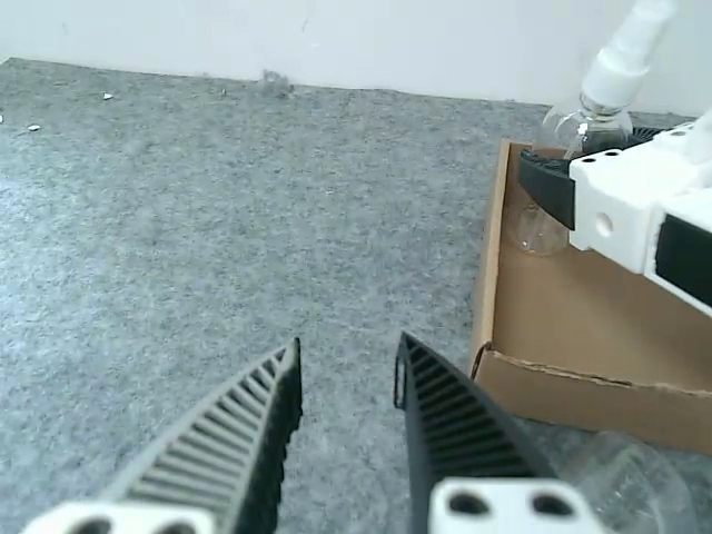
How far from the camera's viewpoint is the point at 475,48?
43.2 centimetres

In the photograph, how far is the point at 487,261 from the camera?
0.800 feet

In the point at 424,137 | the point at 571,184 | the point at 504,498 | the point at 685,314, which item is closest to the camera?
the point at 504,498

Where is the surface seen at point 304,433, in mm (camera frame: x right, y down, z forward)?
(-23, 74, 229)

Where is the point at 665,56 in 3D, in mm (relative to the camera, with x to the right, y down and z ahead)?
(249, -172, 401)

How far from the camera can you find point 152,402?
0.245 meters

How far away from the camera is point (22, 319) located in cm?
28.1

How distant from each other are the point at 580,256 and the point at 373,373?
0.147 meters

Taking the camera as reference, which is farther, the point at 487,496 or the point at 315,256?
the point at 315,256

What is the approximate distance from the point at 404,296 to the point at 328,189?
103 millimetres

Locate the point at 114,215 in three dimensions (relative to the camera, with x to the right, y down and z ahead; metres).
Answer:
(-0.157, -0.036, 0.329)

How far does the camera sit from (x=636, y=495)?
0.200 m

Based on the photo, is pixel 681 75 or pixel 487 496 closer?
pixel 487 496

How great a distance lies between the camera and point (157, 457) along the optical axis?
0.088m

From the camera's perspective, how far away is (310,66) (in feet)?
1.549

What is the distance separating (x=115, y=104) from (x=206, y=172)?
0.129 meters

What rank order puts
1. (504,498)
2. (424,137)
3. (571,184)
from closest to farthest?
(504,498), (571,184), (424,137)

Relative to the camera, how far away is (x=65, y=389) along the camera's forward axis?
25.2 centimetres

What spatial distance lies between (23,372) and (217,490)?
23.5 centimetres

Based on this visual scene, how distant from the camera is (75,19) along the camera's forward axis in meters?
0.477

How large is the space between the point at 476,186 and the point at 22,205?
31.2 cm

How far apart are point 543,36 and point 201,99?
0.286 metres

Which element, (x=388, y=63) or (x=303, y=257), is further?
(x=388, y=63)
